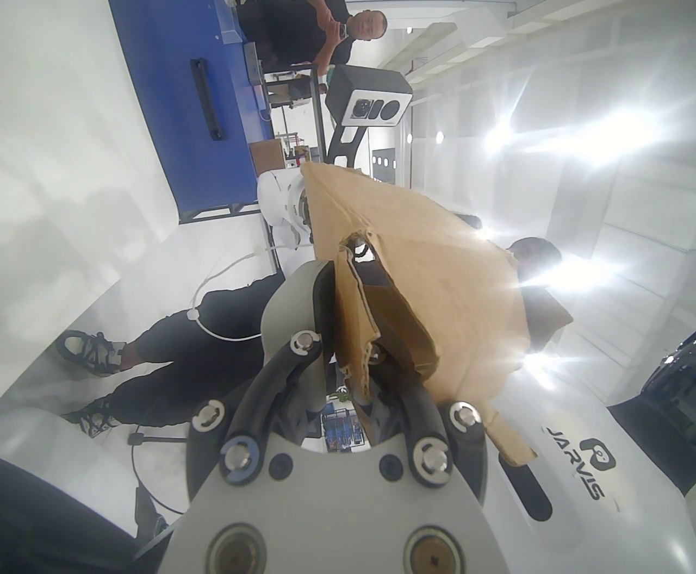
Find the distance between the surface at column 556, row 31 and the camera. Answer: roughly 11.5 feet
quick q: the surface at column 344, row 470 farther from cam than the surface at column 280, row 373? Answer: no
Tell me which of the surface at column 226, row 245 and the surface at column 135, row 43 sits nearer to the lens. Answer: the surface at column 135, row 43
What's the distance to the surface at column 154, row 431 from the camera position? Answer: roughly 4.0 feet
